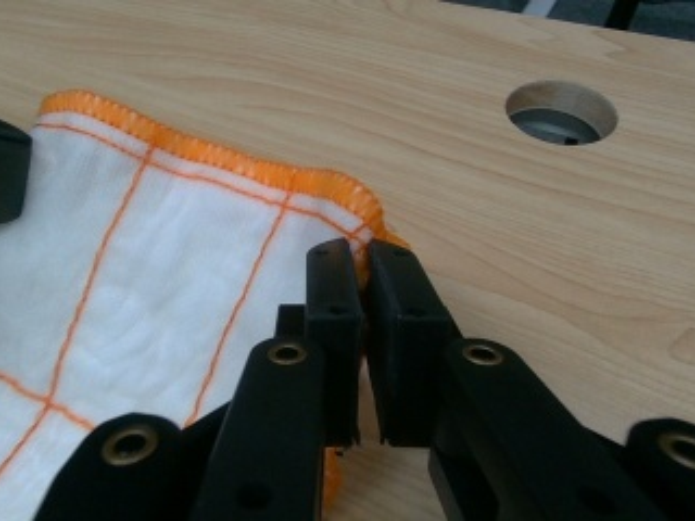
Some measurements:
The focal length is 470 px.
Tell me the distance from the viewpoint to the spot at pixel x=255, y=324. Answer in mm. 123mm
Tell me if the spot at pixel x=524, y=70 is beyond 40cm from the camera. no
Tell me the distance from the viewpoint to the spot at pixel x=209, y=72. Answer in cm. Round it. 27cm
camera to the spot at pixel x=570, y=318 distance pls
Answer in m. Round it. 0.17m
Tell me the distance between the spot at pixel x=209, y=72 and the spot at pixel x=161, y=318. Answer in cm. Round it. 19cm
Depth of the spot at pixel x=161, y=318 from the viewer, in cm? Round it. 13cm
